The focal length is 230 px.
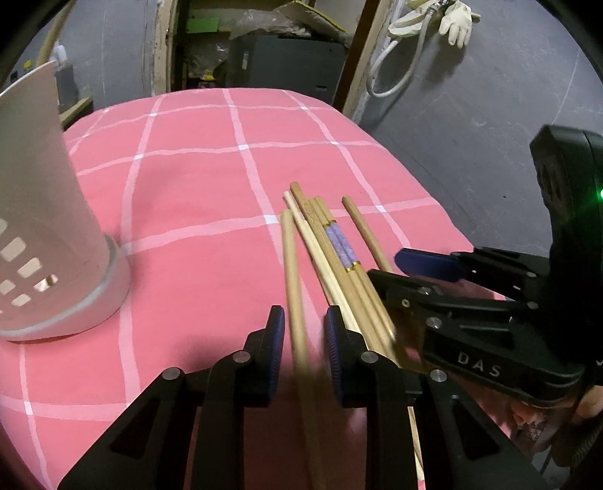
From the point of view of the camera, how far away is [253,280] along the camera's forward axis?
0.13 meters

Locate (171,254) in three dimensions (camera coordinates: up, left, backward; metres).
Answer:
(0.000, 0.082, -0.128)

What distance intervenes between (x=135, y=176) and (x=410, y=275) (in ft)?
0.78

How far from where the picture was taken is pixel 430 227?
204 mm

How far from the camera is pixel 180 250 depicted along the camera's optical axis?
13.1 centimetres

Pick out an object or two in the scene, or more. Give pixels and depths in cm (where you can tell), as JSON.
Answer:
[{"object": "dark cabinet", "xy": [286, 63], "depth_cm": 80.5}, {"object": "white perforated utensil holder", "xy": [41, 234]}, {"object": "pink checked cloth", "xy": [196, 196], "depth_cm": 15.7}]

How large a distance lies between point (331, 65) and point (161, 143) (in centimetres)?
115.0

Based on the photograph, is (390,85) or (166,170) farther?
(390,85)

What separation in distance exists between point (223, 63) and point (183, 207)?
161.1 cm

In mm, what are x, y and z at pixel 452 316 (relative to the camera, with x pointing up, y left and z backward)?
(-29, -69, -89)

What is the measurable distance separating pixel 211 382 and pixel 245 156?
19.2cm

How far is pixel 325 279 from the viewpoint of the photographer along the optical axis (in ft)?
0.46

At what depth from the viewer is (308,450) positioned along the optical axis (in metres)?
0.08

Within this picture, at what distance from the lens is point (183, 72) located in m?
0.99

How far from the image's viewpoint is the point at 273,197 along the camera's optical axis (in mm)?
175

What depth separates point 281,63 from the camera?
0.79 m

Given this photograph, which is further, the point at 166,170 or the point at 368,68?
the point at 368,68

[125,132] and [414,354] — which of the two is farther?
[125,132]
